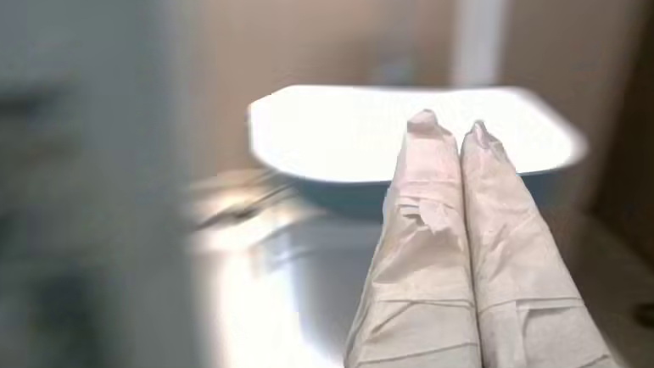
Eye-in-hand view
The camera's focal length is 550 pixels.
<question>Of the point at [90, 255] and the point at [359, 213], which one is farther from the camera?</question>
<answer>the point at [359, 213]</answer>
<question>What's the distance to the point at [332, 147] from the camera position, in centimetres? Say it as you would aloud.</question>
<answer>sixty-one centimetres</answer>
<question>the depth at the point at [271, 359], in centimetres? Say it as you would aloud.</question>
<answer>sixty-six centimetres</answer>
<question>Using depth, how far is the point at [314, 19] from the point at [332, 147], in centimetres? Say it as you would aloud.</question>
<answer>forty-two centimetres</answer>
<question>Distance of the point at [314, 19] from the lens, in centimetres? Say it as you would aloud.</question>
<answer>ninety-five centimetres</answer>
<question>What depth would a depth sensor at the camera report for the point at [586, 23], in centimetres? Say it as you would aloud.</question>
<answer>one hundred six centimetres</answer>
